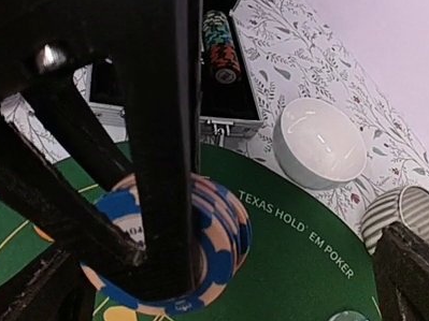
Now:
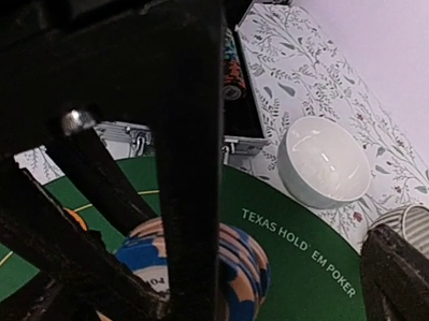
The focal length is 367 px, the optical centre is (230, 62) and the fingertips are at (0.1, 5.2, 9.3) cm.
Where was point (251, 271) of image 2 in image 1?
[227, 222]
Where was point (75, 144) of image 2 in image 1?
[61, 105]
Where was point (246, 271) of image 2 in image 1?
[222, 220]
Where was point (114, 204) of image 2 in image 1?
[98, 162]
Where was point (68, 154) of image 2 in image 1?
[54, 114]
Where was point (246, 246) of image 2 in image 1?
[225, 199]
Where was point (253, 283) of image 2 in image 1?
[230, 234]
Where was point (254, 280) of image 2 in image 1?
[231, 232]
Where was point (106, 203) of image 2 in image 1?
[91, 161]
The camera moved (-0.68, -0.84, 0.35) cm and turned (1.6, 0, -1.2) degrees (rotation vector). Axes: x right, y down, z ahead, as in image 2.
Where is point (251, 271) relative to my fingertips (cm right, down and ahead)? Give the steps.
Match in image 1: (227, 222)
Lens distortion: too large to triangulate
Estimated depth ~ 7.8 cm
Right of the camera ~ 0.5 cm
Down from the camera ~ 5.0 cm
From the fingertips = (right, down, depth) - fingertips = (0.5, 5.0, 7.8) - (0.1, 5.2, 9.3) = (0.4, -0.2, -1.5) cm
Between the fingers? yes
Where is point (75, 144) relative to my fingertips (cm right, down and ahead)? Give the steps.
Match in image 1: (61, 105)
Lens distortion: too large to triangulate
Estimated depth ~ 9.4 cm
Right of the camera ~ -4.3 cm
Down from the camera ~ 2.3 cm
From the fingertips = (right, down, depth) - fingertips = (-4.3, 2.3, 9.4) - (0.1, 5.2, 9.3) = (-4.4, -2.9, 0.1) cm
Between the fingers? no
